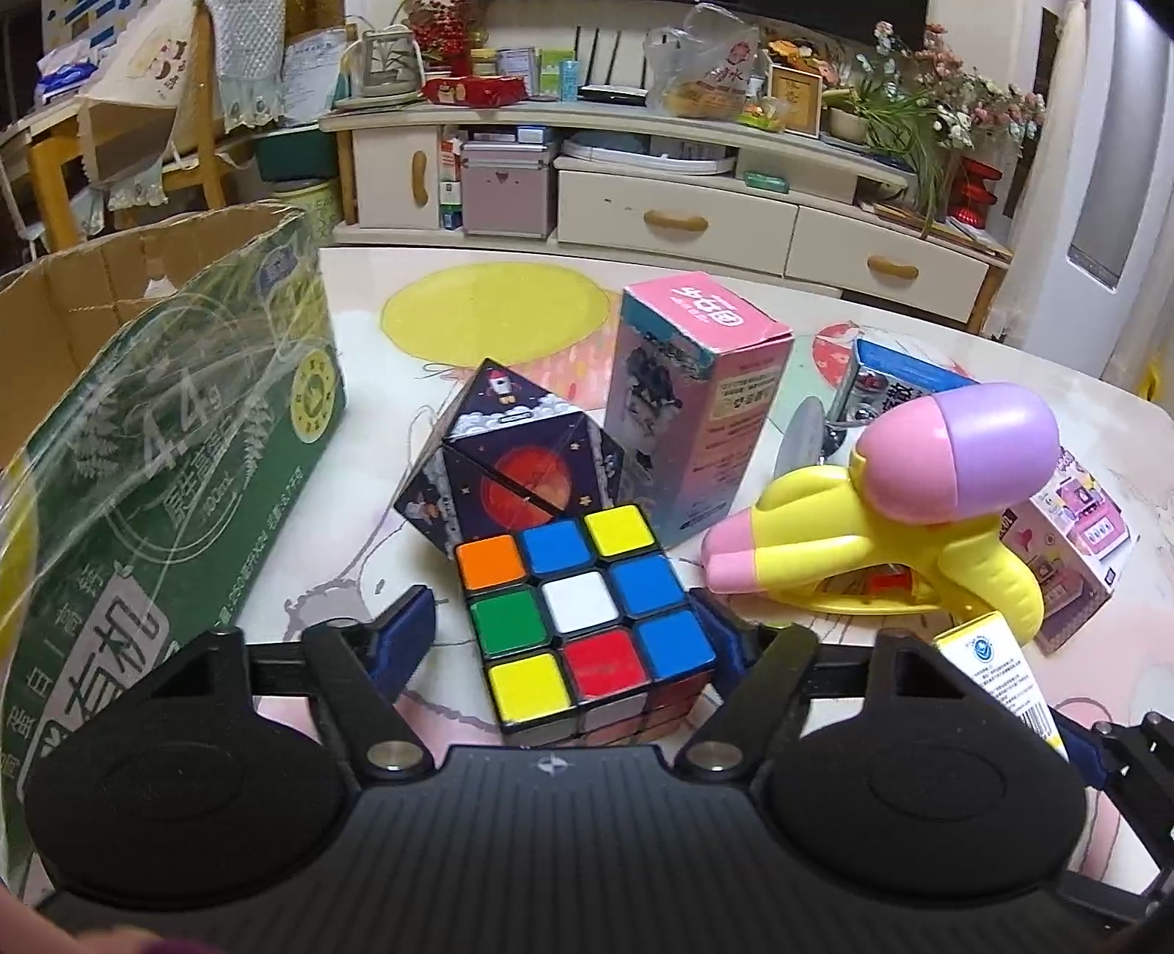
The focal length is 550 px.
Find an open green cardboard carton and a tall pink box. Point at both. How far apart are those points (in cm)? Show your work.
Open green cardboard carton: at (161, 456), depth ≈ 12.1 cm
Tall pink box: at (698, 396), depth ≈ 14.8 cm
Offset in the image plane ≈ 14.7 cm
Depth offset = 14.8 - 12.1 = 2.7 cm
Total distance = √(offset in the image plane² + depth offset²) = √(14.7² + 2.7²) = 14.9 cm
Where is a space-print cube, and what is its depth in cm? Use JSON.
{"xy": [507, 456], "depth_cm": 14.2}
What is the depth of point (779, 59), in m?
0.97
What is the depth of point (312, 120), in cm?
116.3
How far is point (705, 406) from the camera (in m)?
0.15
